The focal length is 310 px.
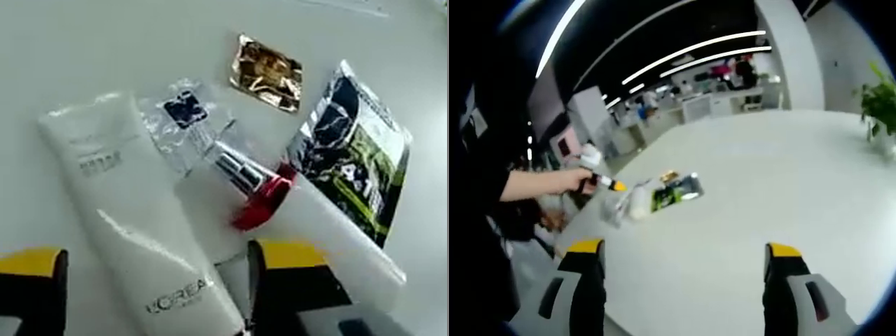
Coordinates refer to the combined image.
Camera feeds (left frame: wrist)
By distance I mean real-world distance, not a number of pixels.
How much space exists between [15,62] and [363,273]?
0.257m

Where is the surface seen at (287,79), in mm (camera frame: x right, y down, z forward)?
(55, -70, 242)

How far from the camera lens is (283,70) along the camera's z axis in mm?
246

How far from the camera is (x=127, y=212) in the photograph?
147 mm

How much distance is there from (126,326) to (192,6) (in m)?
0.248

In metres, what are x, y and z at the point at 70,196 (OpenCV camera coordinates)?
(-0.081, 0.018, 0.149)

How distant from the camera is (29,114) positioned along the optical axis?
0.502 feet

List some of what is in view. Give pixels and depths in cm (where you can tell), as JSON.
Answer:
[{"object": "gold sachet", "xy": [270, 72], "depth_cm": 23.8}, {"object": "dark green sachet", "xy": [351, 147], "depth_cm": 23.9}, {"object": "red collar", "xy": [267, 198], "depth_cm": 15.6}, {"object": "small clear packet", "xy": [183, 113]}]

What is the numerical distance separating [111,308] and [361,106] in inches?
10.21

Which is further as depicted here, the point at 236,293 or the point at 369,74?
the point at 369,74

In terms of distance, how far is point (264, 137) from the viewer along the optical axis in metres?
0.211

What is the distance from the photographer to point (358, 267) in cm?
15.9

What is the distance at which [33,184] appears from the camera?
0.142m

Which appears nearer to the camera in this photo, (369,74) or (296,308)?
(296,308)

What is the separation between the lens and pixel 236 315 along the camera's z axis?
13.6 centimetres

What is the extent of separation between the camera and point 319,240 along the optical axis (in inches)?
6.11

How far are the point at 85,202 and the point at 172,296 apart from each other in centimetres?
6.5

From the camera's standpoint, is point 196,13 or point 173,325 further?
point 196,13
